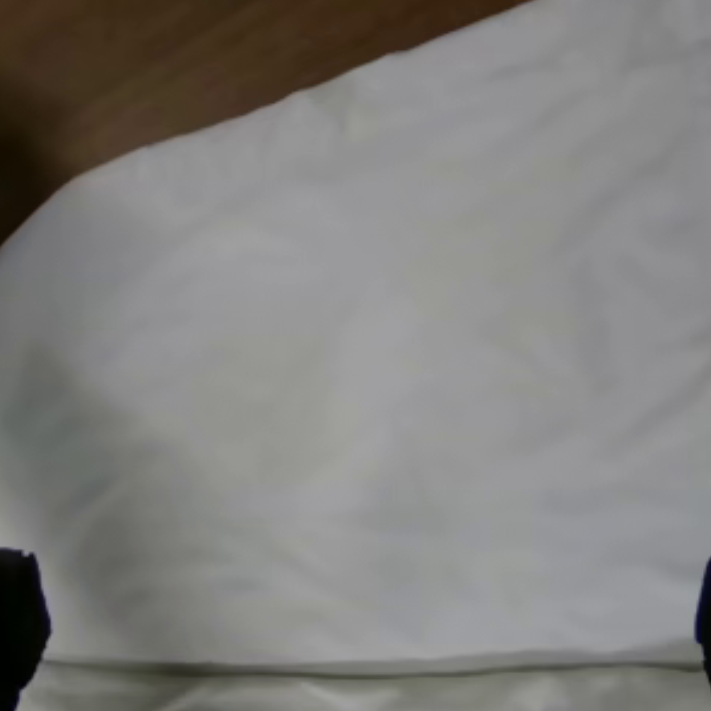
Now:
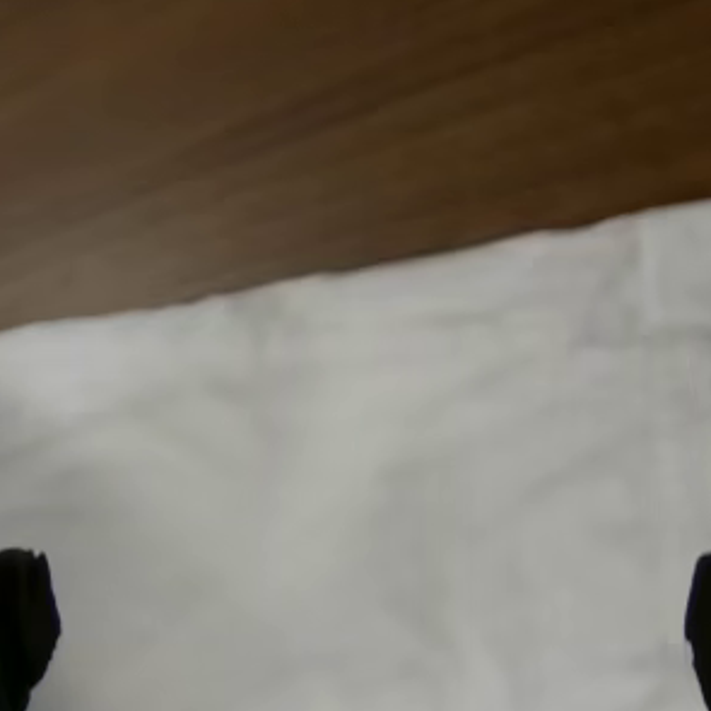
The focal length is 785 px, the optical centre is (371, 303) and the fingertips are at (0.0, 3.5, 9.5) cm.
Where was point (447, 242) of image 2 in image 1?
[501, 4]
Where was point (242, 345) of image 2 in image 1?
[321, 133]
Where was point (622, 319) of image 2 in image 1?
[661, 40]
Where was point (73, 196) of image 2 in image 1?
[162, 31]
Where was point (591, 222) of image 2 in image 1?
out of view
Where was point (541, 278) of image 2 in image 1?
[586, 18]
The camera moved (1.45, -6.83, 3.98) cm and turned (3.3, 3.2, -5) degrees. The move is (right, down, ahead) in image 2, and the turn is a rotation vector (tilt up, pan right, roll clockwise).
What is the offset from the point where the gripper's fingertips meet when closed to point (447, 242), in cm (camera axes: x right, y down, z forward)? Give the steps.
Same point in image 1: (501, 4)
Lens distortion: small
Without the rotation = (501, 4) rotated by (-3.3, -3.2, 5) degrees = (477, 67)
Parallax in y = 67 - 242 = -175 px
Pixels from centre = 67 - 303 = -236 px
Depth = (focal length * move down - pixels from centre * move ahead) / parallax = (785 * (-6.83) - (-236) * 3.98) / (-175) = (-5361.55 - (-939.28)) / (-175) = -4422.27 / (-175) = 25.3 cm
Right of the camera = (x - centre x) * depth / focal length = (447 - 371) * 25.3 / 785 = 2.4 cm
Down from the camera = (y - centre y) * depth / focal length = (242 - 303) * 25.3 / 785 = -2.0 cm
Offset = (right, down, depth) - fingertips = (2.4, -2.0, 25.3) - (0.0, 3.5, 9.5) = (2.4, -5.5, 15.8) cm
If I closed now, would that point be between the fingertips? no
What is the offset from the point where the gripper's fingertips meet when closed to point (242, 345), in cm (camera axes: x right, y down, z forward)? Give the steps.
Same point in image 1: (321, 133)
Lens distortion: small
Without the rotation = (321, 133) rotated by (-3.3, -3.2, 5) degrees = (291, 174)
Parallax in y = 174 - 345 = -171 px
Pixels from centre = 174 - 303 = -129 px
Depth = (focal length * move down - pixels from centre * move ahead) / parallax = (785 * (-6.83) - (-129) * 3.98) / (-171) = (-5361.55 - (-513.42)) / (-171) = -4848.13 / (-171) = 28.4 cm
Right of the camera = (x - centre x) * depth / focal length = (242 - 371) * 28.4 / 785 = -4.7 cm
Down from the camera = (y - centre y) * depth / focal length = (345 - 303) * 28.4 / 785 = 1.5 cm
Offset = (right, down, depth) - fingertips = (-4.7, 1.5, 28.4) - (0.0, 3.5, 9.5) = (-4.7, -2.0, 18.9) cm
If I closed now, would that point be between the fingertips? no
